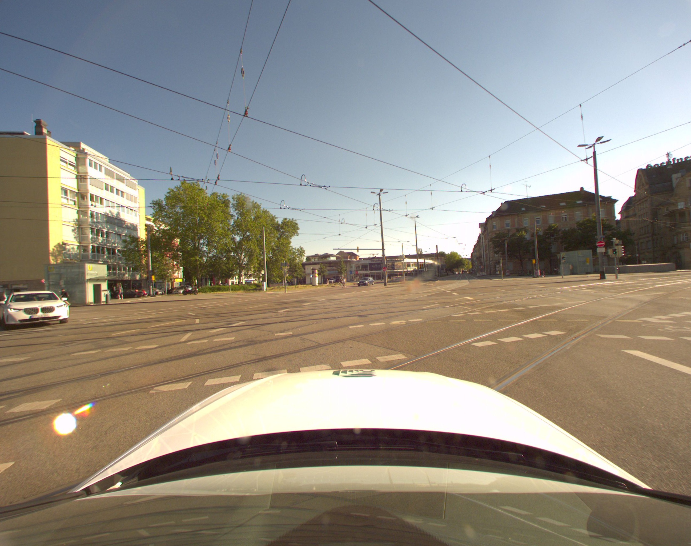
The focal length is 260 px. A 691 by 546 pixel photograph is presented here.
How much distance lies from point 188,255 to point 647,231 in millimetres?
110756

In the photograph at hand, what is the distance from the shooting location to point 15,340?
9.02 metres

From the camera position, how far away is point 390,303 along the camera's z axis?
13920 mm

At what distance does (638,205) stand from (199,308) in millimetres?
108742

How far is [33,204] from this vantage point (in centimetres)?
3526

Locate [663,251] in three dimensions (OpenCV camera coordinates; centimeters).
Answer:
(7300, -469, 6018)

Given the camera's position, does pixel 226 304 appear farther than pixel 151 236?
No

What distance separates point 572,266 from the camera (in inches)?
1769

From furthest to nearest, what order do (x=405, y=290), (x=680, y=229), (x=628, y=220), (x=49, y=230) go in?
(x=628, y=220), (x=680, y=229), (x=49, y=230), (x=405, y=290)

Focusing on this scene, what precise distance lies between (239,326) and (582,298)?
14.7 metres

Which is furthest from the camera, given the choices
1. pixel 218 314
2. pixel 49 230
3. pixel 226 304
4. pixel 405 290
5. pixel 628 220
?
pixel 628 220

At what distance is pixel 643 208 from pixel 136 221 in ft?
409

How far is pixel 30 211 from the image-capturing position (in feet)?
115

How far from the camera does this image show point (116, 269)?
45275 millimetres

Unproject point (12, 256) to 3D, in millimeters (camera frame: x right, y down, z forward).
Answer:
(-45350, -2057, 34751)

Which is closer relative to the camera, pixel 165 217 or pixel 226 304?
pixel 226 304

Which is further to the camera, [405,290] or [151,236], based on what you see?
[151,236]

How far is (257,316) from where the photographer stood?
38.0ft

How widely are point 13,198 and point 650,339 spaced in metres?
60.5

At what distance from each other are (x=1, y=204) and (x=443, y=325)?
189ft

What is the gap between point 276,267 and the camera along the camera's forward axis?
57446mm

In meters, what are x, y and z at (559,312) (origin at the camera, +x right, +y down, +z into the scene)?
(6.98, 1.34, 8.61)

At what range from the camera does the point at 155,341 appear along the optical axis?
738 cm
